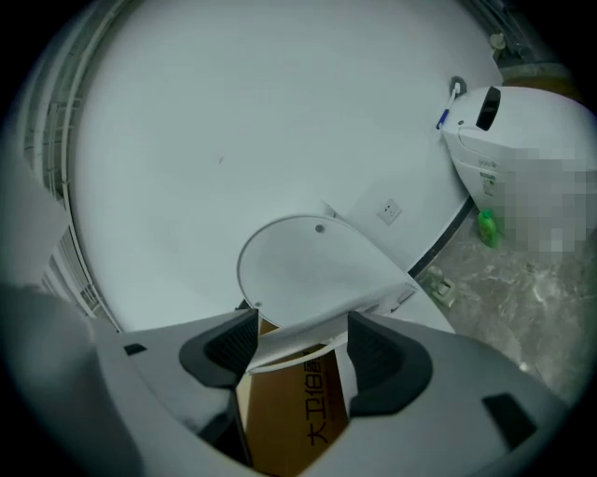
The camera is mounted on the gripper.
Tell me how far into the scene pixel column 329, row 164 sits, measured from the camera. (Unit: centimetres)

41 cm

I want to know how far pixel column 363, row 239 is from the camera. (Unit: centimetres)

27 cm

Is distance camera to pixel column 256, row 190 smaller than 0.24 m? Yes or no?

No

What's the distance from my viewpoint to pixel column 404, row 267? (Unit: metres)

0.61 m

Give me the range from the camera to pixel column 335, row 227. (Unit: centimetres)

26 cm

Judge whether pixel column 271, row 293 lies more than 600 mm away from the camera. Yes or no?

No

